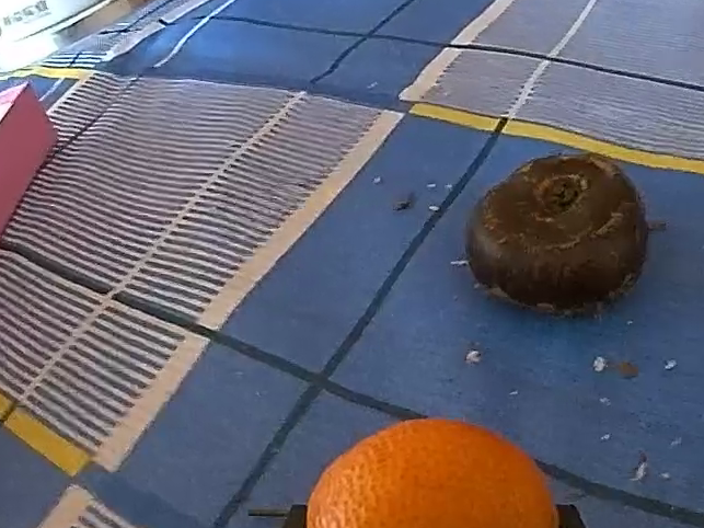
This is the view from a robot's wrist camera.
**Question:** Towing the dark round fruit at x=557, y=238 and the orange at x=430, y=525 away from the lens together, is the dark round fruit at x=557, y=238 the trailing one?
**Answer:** no

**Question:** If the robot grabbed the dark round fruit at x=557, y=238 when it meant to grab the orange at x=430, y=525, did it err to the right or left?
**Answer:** right

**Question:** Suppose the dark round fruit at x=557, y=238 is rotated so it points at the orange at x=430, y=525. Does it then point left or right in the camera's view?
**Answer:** left

